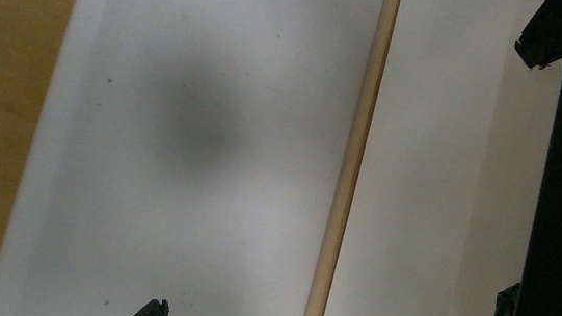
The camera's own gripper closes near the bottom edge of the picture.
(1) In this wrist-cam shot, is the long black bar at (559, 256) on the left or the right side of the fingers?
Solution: right
